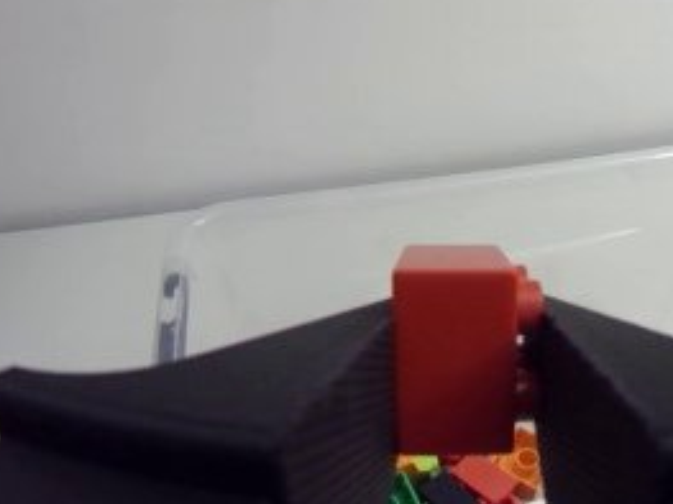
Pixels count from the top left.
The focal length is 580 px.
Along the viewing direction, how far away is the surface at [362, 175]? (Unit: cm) approx. 54.6 cm
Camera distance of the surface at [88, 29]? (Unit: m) approx. 0.422 m
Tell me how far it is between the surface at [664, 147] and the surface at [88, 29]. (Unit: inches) approx. 23.0 in
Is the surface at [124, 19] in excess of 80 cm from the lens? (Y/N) N
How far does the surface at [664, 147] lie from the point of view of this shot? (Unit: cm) approx. 55.0 cm
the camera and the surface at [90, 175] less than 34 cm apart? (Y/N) N
